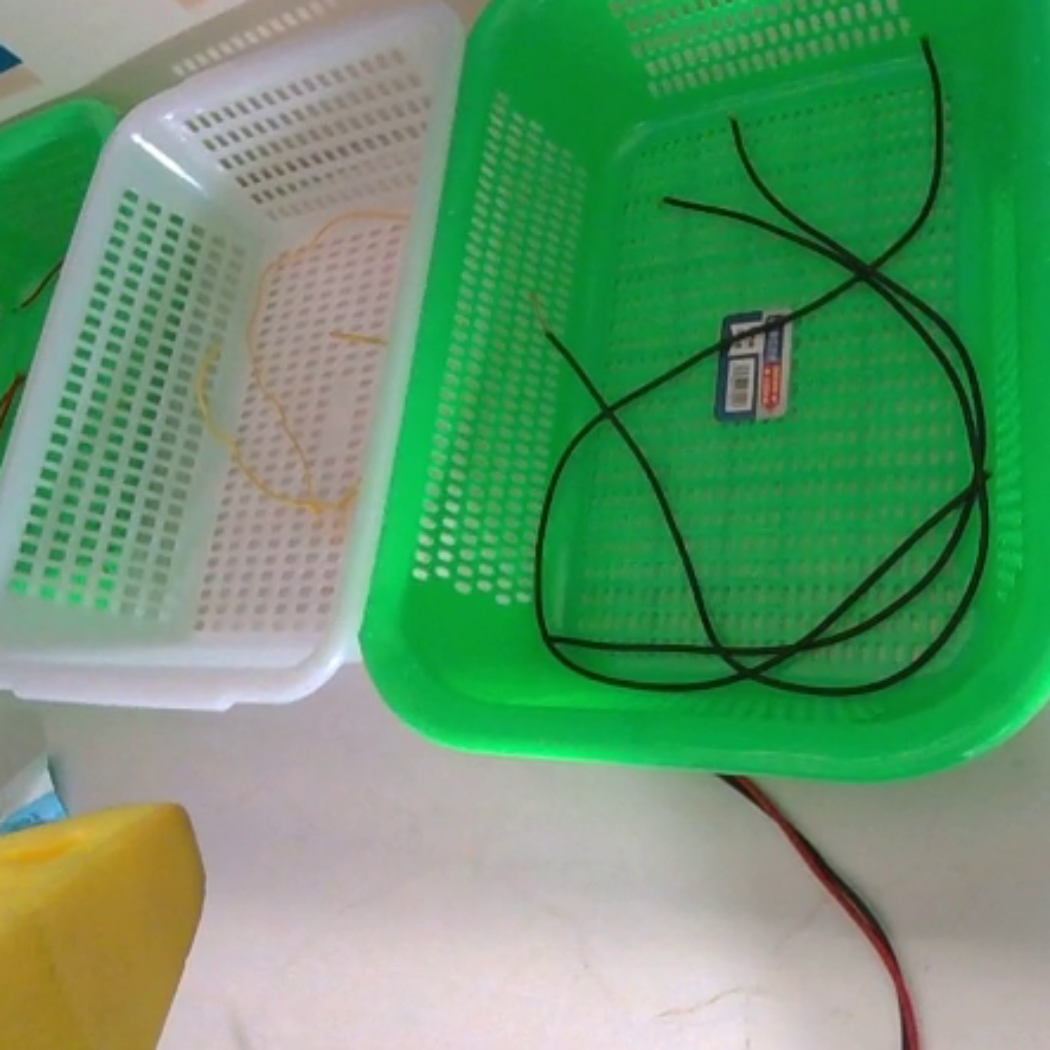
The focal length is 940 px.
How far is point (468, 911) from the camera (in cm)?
41.7
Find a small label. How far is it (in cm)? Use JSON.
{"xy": [754, 363], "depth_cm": 43.1}
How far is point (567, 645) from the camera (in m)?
0.429
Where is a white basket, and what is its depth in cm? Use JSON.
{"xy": [264, 197], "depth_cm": 59.1}
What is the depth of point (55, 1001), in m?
0.074
